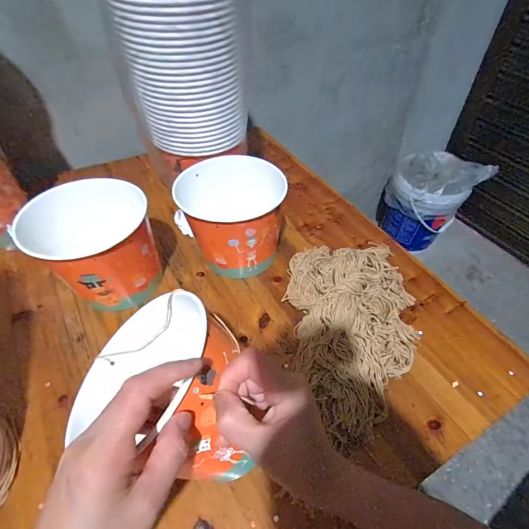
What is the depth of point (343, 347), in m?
0.42
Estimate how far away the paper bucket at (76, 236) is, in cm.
47.1
